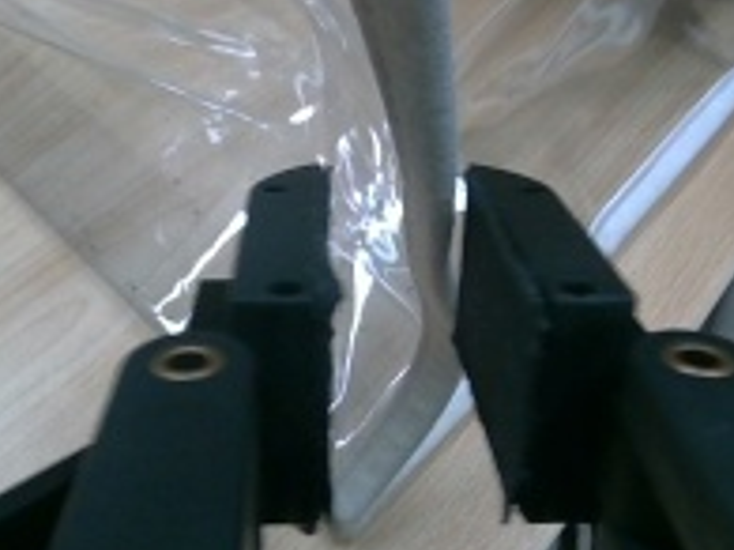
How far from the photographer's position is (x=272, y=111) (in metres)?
0.25

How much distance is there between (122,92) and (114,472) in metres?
0.21

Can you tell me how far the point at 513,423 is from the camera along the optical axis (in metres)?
0.09

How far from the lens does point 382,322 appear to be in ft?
0.70

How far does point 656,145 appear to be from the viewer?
0.25 metres

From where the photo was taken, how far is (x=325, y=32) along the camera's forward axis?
0.891 ft

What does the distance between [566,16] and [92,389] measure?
19.6 centimetres

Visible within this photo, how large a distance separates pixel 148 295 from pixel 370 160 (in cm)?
7.5

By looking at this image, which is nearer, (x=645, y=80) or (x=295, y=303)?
(x=295, y=303)

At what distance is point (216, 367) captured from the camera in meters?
0.08

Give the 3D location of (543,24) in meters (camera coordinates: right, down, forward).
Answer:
(0.060, -0.085, 0.278)

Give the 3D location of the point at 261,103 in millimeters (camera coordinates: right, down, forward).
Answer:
(-33, -53, 253)

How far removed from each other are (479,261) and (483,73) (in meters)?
0.18

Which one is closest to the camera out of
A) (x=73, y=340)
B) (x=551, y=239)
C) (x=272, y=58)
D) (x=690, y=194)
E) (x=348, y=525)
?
(x=551, y=239)

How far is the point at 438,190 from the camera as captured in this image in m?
0.11

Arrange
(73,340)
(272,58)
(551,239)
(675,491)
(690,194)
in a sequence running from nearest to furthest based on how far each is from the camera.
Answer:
(675,491)
(551,239)
(73,340)
(690,194)
(272,58)

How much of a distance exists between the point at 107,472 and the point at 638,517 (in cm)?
4.8

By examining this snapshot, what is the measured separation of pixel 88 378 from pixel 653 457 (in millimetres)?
159

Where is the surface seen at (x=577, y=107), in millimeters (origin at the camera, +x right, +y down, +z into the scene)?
(66, -53, 257)

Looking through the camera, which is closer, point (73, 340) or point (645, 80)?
point (73, 340)

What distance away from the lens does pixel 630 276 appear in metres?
0.22

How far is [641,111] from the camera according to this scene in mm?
257
